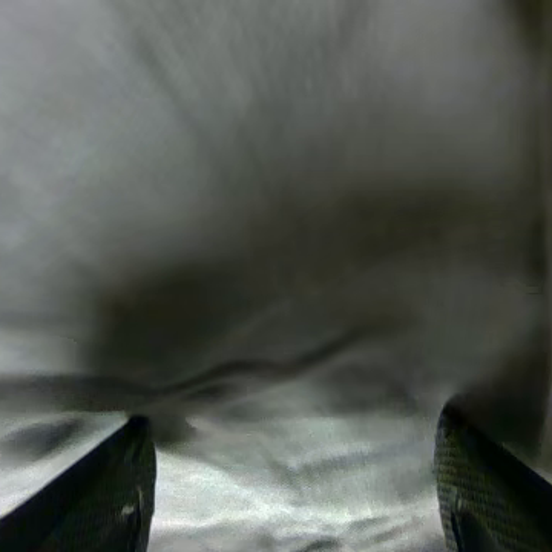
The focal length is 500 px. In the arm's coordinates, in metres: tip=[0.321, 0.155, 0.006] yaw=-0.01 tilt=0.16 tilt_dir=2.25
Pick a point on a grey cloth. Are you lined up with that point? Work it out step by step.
Grey cloth: at (223, 216)
Going straight down, the gripper lands at: (298, 407)
Error right in the picture ≈ -0.015 m
Error up in the picture ≈ 0.043 m
Picture right, in the arm's axes = (cos(yaw), sin(yaw)) = (cos(-0.01), sin(-0.01)) = (1.000, -0.010)
Picture up, in the arm's axes = (-sin(yaw), cos(yaw)) = (0.010, 1.000)
Move = error right × picture right + error up × picture up = -0.015 × (1.000, -0.010) + 0.043 × (0.010, 1.000) = (-0.015, 0.043) m
Target = tip + move = (0.321, 0.155) + (-0.015, 0.043) = (0.306, 0.198) m
Length of the move = √((-0.015)² + 0.043²) = 0.046 m
Lined up (within 0.02 m)? 0.046 ≥ 0.02, so no
